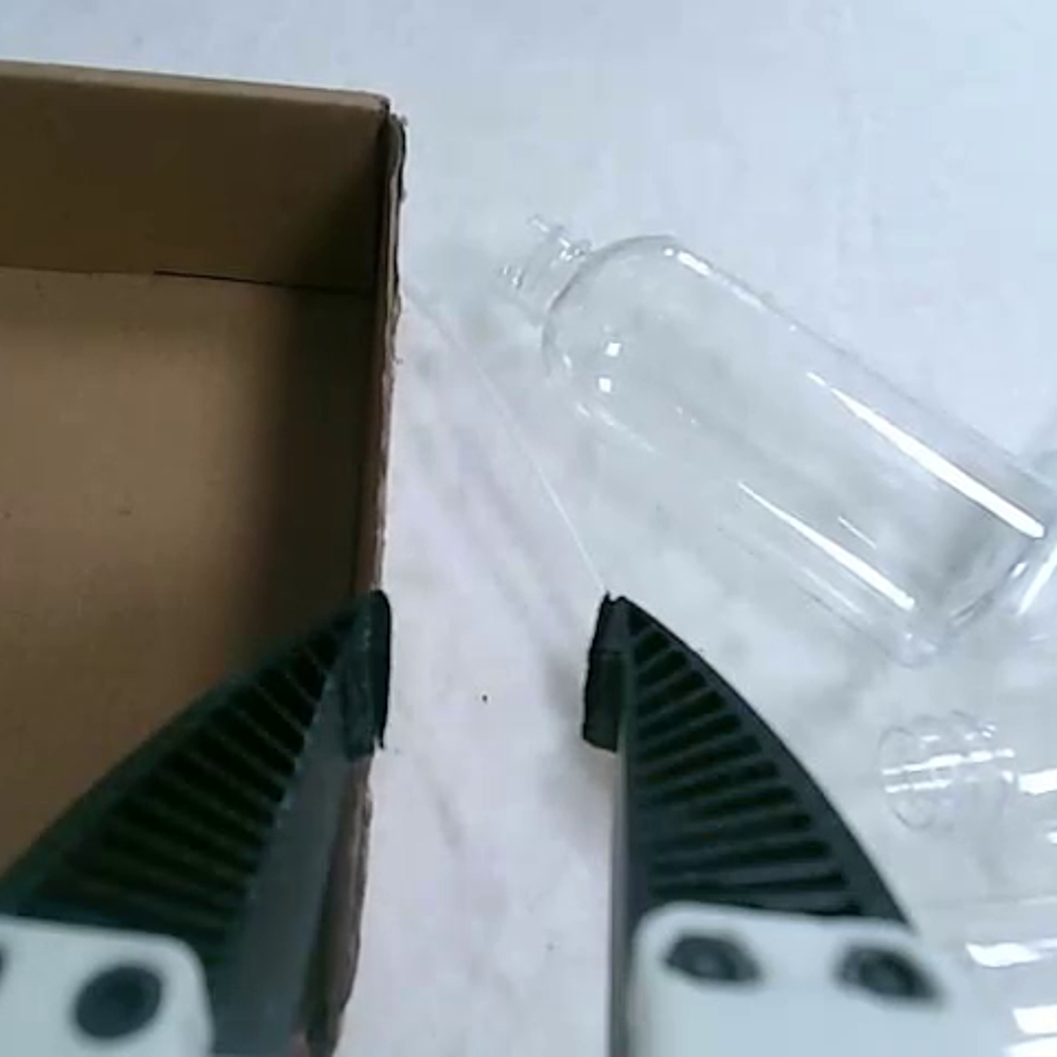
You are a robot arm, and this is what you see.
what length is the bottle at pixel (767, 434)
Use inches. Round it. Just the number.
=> 5
